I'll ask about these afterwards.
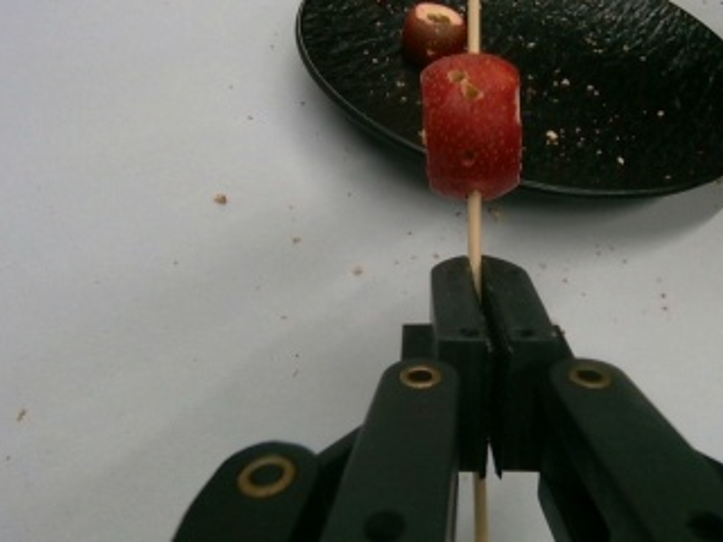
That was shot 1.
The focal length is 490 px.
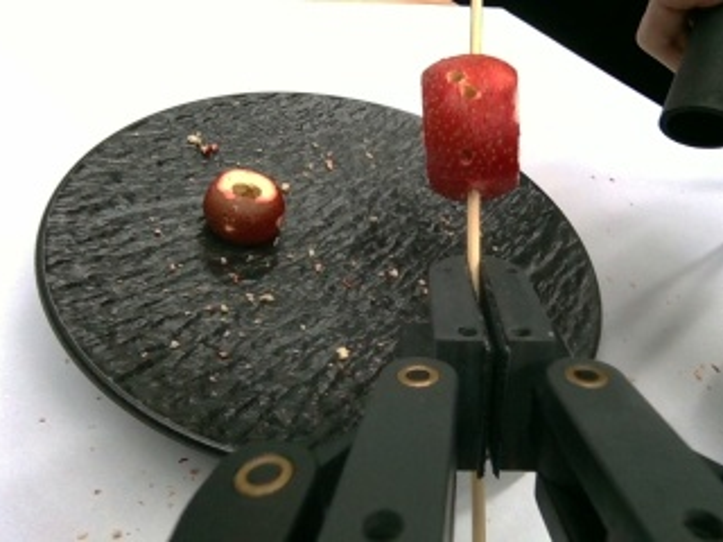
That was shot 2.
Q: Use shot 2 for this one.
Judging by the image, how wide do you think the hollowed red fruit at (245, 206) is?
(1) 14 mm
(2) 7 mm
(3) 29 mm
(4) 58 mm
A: 3
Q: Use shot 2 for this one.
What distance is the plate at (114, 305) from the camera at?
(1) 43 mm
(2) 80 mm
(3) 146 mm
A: 3
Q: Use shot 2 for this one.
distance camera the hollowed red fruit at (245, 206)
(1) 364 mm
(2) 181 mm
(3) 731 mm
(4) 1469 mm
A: 2
